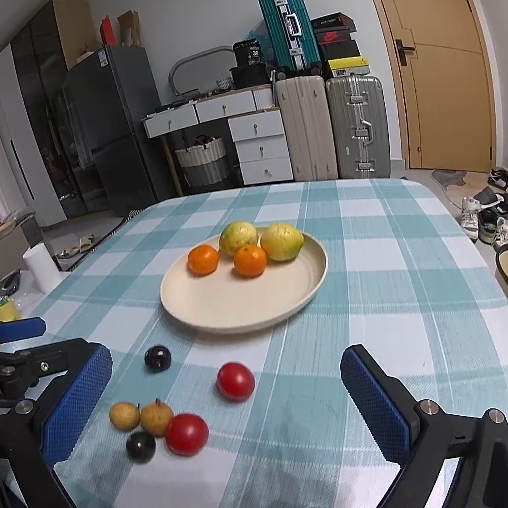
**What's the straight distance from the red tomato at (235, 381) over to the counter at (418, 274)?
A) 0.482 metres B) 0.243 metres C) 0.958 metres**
B

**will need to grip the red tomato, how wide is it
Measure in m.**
0.031 metres

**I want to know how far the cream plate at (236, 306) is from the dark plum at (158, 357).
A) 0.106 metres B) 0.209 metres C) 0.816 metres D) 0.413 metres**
A

